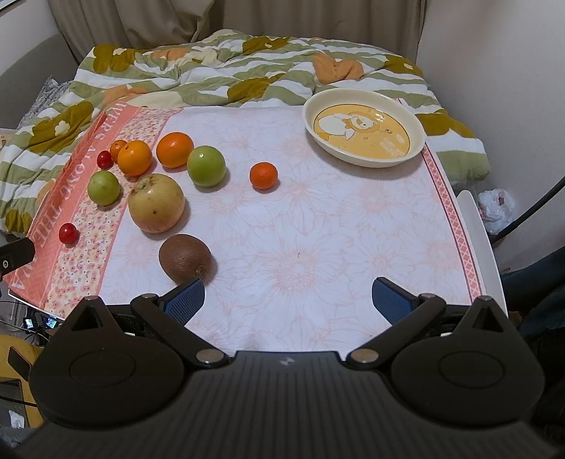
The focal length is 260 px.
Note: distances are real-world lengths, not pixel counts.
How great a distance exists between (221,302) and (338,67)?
3.087 feet

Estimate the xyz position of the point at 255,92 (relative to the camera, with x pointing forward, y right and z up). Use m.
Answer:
(0.776, -0.096, 0.397)

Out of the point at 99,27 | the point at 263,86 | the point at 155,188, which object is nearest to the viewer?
the point at 155,188

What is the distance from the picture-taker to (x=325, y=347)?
233 mm

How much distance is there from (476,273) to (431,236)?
78mm

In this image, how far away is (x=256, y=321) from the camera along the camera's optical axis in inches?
9.82

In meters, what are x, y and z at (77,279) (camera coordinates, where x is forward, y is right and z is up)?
(0.267, -0.283, -0.084)

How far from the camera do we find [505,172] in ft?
2.131

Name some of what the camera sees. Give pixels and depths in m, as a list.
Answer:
- kiwi (184, 258): 0.249 m
- dish (366, 127): 0.412 m

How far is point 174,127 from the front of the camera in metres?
0.431

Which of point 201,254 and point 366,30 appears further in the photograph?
point 366,30

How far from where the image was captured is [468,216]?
0.293 metres

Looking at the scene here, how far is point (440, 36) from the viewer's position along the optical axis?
0.857 metres

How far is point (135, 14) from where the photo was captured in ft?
3.062

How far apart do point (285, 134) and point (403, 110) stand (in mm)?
215

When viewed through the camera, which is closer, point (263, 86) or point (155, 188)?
point (155, 188)

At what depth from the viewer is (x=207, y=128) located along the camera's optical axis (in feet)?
1.388

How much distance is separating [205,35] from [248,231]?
1.389 meters
